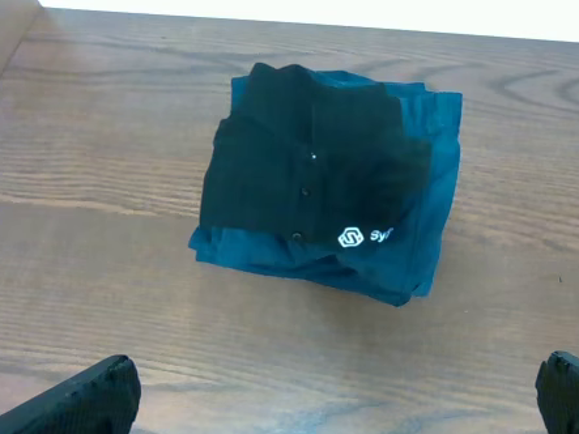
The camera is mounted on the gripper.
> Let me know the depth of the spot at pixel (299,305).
Approximately 0.465 meters
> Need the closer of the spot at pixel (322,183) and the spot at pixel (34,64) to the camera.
The spot at pixel (322,183)
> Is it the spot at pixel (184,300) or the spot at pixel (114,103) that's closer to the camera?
The spot at pixel (184,300)
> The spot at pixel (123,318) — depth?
Approximately 0.483 meters
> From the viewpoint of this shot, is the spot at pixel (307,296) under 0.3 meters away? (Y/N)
N
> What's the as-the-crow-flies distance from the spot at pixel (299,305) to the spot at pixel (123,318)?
Approximately 0.193 meters
